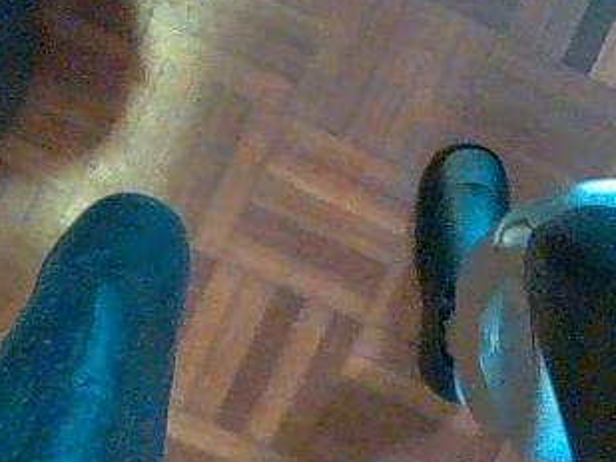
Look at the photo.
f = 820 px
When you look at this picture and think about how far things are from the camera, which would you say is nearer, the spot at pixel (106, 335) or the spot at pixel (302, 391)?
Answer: spot at pixel (106, 335)
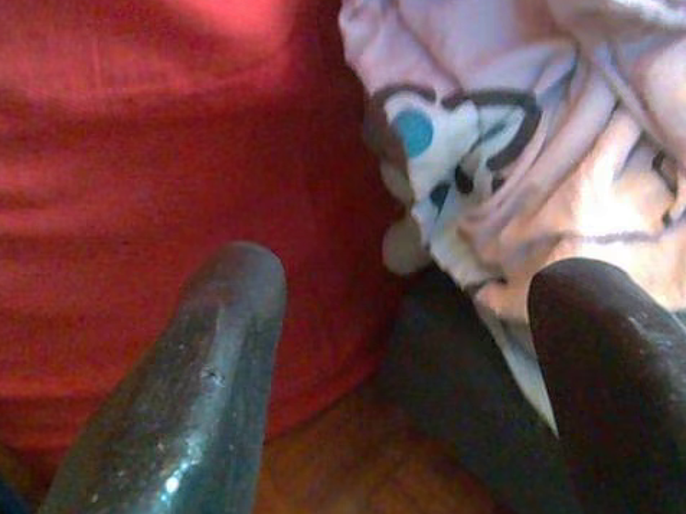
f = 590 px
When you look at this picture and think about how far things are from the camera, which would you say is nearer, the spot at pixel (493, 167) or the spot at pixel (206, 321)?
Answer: spot at pixel (206, 321)
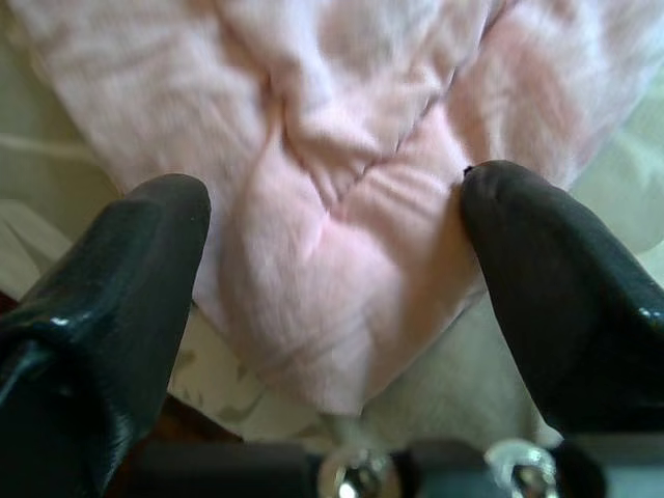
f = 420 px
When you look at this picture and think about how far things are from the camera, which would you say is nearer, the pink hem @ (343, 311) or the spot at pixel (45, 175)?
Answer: pink hem @ (343, 311)
